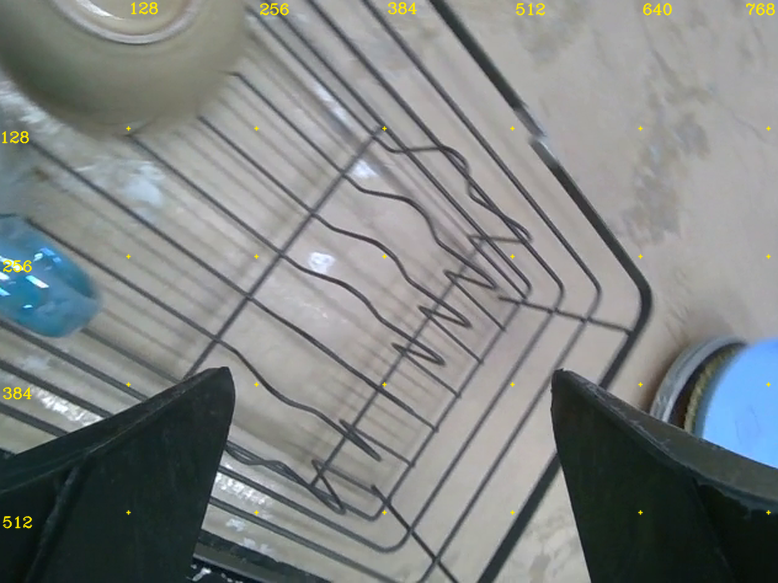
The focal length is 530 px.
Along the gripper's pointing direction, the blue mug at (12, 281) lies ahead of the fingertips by 3.3 centimeters.
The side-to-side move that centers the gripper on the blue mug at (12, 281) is 12.2 centimeters left.
